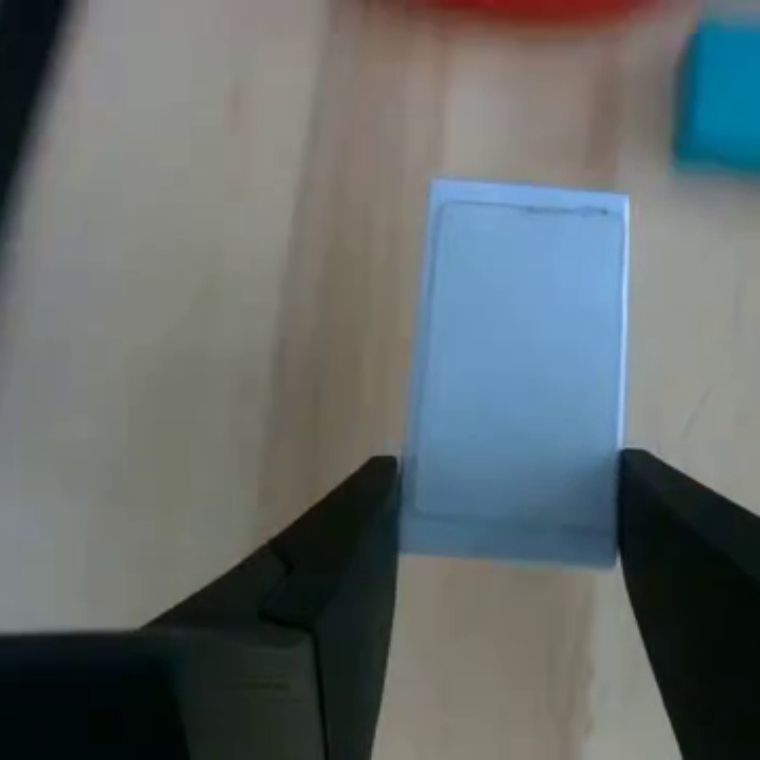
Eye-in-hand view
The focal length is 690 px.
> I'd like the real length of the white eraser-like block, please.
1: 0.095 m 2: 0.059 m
2
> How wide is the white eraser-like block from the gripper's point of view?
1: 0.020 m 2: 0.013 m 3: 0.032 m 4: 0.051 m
3
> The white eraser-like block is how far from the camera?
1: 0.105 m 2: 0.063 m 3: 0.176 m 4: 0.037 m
1
